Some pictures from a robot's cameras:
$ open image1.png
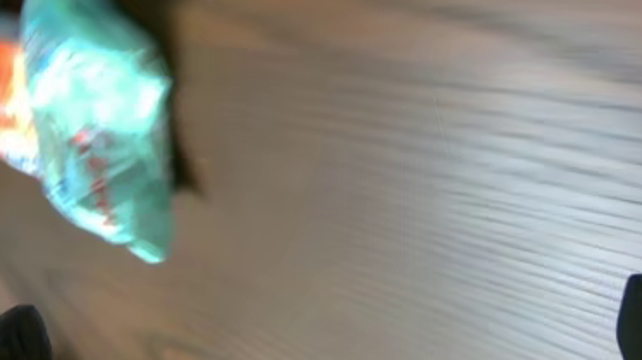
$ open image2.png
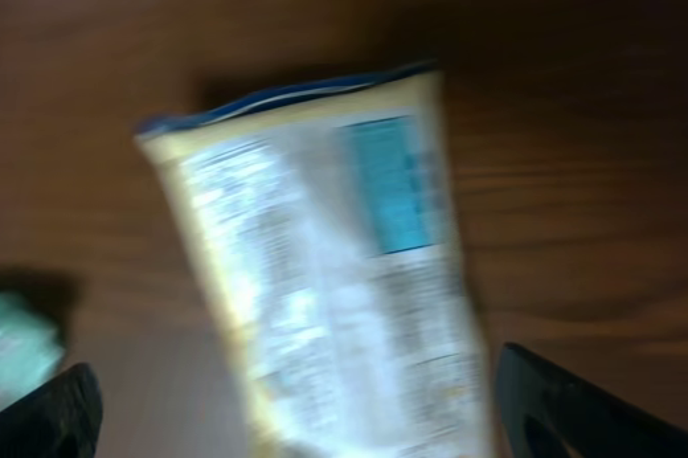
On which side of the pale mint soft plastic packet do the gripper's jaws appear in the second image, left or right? right
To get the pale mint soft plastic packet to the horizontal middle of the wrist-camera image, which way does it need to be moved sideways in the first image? right
